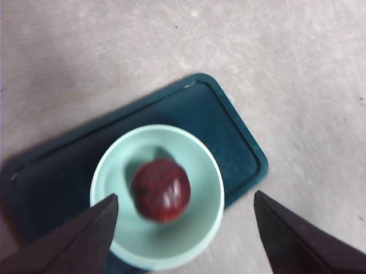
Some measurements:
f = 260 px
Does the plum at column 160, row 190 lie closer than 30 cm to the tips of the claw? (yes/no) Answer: yes
